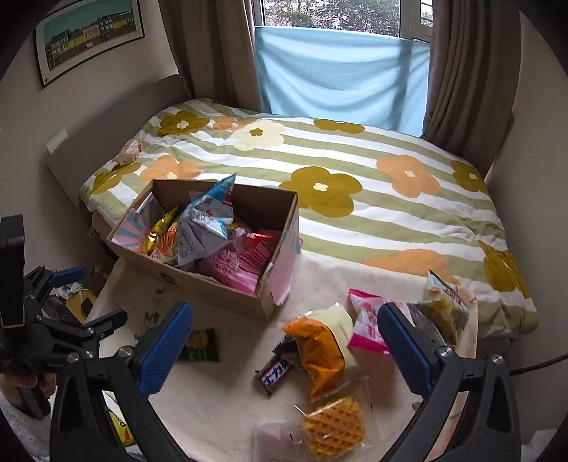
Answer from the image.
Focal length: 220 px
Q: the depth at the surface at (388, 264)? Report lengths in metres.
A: 0.501 m
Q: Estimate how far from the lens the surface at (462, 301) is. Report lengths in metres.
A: 0.280 m
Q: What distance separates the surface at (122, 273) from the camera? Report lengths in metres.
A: 0.350 m
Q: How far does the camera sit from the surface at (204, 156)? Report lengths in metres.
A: 0.918 m
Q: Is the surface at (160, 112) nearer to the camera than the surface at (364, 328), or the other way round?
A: the surface at (364, 328)
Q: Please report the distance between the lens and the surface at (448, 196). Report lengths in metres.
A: 0.696 m
